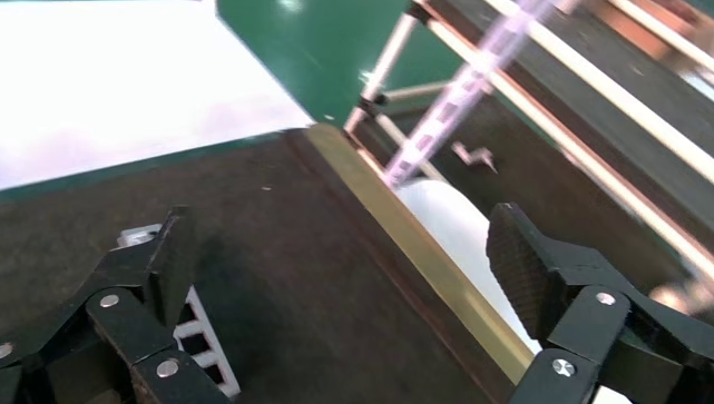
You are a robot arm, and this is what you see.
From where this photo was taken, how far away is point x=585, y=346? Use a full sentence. The estimated depth of point x=585, y=346 from the camera is 9.6 centimetres.
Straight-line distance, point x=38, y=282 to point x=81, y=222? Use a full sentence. The 3D distance between point x=38, y=282 and point x=81, y=222 comes to 5.1 centimetres.
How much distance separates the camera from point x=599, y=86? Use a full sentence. Judging by eye, point x=599, y=86 is 87.4 centimetres from the camera.
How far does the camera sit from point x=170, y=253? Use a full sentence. The estimated depth of point x=170, y=253 from the camera is 13.0 centimetres.
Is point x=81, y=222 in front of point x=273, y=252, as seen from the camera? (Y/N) Y
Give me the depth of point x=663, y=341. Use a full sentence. The distance from the camera to point x=663, y=341 is 10.7 centimetres.
